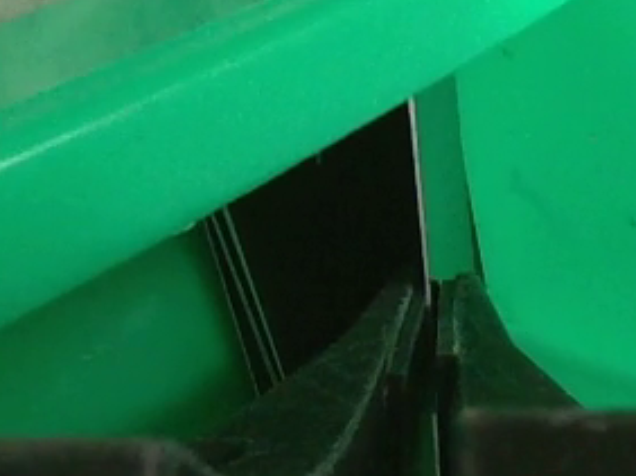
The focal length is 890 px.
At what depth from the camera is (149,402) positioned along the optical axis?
15.8cm

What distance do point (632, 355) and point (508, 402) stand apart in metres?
0.092

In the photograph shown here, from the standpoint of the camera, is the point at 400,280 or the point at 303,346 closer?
the point at 400,280

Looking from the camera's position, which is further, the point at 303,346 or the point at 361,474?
the point at 303,346

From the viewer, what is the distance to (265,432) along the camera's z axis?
84mm

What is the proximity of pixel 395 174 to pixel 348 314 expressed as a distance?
0.029 metres

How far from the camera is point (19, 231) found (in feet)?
0.207

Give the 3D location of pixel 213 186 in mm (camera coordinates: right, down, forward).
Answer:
(-8, -4, 72)

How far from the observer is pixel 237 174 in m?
0.073

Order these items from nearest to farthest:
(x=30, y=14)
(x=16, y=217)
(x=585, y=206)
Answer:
(x=16, y=217)
(x=30, y=14)
(x=585, y=206)

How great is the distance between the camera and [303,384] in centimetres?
9.8

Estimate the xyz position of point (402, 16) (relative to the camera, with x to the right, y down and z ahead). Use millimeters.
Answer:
(8, -20, 78)

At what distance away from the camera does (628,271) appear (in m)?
0.160

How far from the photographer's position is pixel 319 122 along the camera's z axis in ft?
0.251

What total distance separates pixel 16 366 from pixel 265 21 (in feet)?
0.280

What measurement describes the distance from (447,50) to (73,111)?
0.036 metres

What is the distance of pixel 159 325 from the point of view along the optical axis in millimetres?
155

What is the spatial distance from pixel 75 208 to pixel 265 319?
99mm

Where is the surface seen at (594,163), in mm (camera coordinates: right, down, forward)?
(49, -13, 153)

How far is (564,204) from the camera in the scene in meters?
0.163

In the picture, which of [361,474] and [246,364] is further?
[246,364]

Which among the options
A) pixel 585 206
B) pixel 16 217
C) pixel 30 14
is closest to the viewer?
pixel 16 217

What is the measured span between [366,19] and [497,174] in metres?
0.103
